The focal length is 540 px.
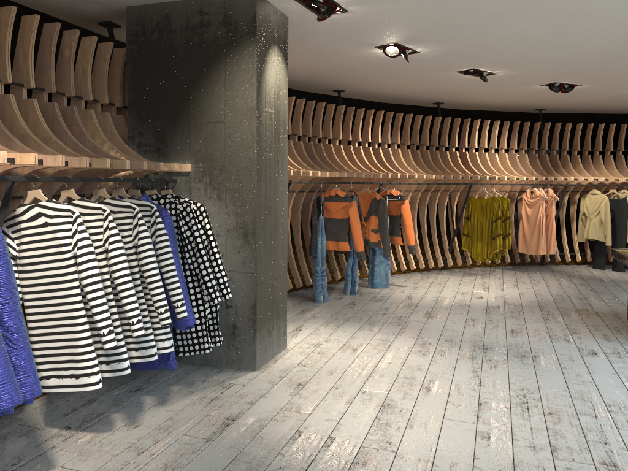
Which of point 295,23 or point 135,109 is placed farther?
point 295,23

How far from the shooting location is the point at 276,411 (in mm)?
3373

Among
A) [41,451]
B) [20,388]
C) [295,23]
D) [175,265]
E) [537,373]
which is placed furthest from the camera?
[295,23]

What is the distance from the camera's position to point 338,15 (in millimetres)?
4418

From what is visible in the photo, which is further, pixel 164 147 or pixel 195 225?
pixel 164 147

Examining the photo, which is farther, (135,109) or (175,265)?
(135,109)

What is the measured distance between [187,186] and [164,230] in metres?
0.80

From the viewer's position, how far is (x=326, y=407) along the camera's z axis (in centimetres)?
344

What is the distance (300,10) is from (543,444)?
3458 mm

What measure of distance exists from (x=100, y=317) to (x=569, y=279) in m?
7.34

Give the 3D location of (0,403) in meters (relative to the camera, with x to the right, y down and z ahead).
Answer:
(-1.27, 0.72, 2.20)

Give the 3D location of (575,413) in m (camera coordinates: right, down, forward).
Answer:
(1.63, 1.17, 3.39)

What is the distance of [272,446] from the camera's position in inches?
115

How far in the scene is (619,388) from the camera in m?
3.81

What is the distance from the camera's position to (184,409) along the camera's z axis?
3398 millimetres

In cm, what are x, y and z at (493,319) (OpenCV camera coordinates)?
(189, 99, 572)

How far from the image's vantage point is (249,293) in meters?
4.07

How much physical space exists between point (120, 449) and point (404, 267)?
6.05 metres

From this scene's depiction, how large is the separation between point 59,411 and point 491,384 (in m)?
2.88

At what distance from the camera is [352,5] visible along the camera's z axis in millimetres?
4173

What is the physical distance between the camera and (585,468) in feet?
8.95

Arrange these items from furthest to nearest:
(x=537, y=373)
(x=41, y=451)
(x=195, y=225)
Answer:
1. (x=537, y=373)
2. (x=195, y=225)
3. (x=41, y=451)

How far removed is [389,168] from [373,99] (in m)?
1.43
